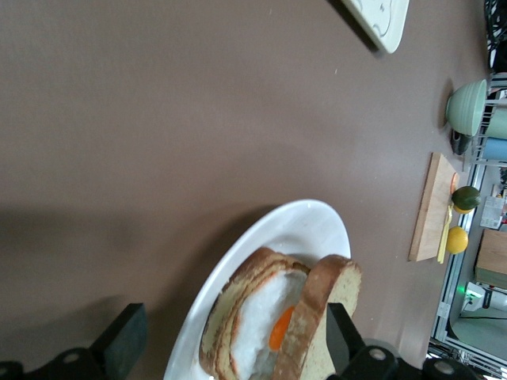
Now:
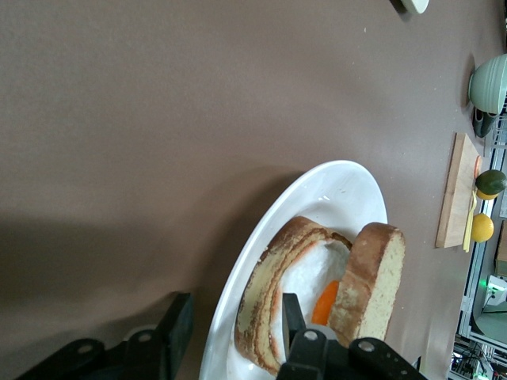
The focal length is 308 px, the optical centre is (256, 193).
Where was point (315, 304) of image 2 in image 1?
[272, 328]
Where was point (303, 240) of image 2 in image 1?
[264, 271]
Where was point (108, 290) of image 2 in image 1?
[84, 321]
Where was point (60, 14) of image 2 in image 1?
[49, 98]
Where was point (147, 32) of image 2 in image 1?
[125, 102]
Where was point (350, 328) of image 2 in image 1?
[298, 354]
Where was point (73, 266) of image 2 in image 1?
[53, 303]
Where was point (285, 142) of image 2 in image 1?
[253, 181]
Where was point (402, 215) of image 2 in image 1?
[373, 234]
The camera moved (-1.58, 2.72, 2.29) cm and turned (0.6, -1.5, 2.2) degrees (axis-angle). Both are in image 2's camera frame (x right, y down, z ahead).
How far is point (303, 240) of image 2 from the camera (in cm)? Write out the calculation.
Match in image 1: (264, 271)
Lens distortion: small
Corrected for the turn = (264, 271) rotated by (-0.6, 1.5, -2.2) degrees = (275, 274)
Shift in y = 274 - 240 = 34 px
Pixels from centre = 274 - 193 = 81 px
Depth = (focal length × move down - pixels from centre × move ahead) / shift = (308 × 2.72 - 81 × 2.29) / 34 = (837.76 - 185.49) / 34 = 652.27 / 34 = 19.2 cm
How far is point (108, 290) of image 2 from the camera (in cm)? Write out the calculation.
Match in image 1: (84, 321)
Lens distortion: small
Corrected for the turn = (84, 321) rotated by (-0.6, 1.5, -2.2) degrees = (99, 329)
Shift in y = 329 - 290 = 39 px
Pixels from centre = 329 - 193 = 136 px
Depth = (focal length × move down - pixels from centre × move ahead) / shift = (308 × 2.72 - 136 × 2.29) / 39 = (837.76 - 311.44) / 39 = 526.32 / 39 = 13.5 cm
